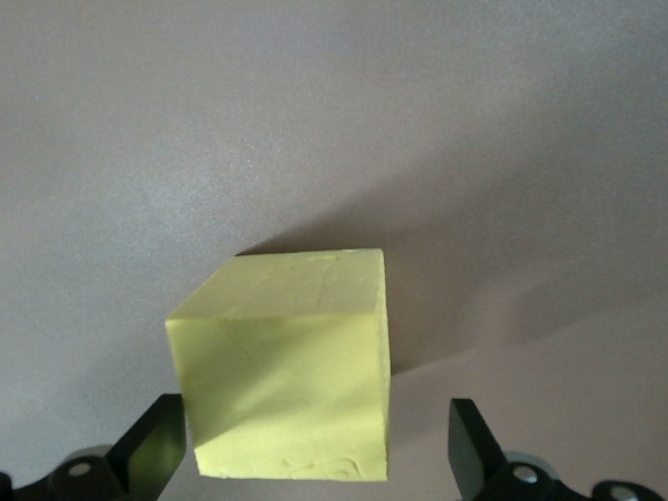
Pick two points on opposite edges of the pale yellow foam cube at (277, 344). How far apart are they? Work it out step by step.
True span ≈ 8.0 cm
Endpoints: (273, 254), (284, 477)
Span in the image = sqrt((284 - 273)^2 + (477 - 254)^2) = 223 px
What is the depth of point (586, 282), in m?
0.176
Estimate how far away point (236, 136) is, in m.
0.171
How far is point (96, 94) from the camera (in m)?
0.171
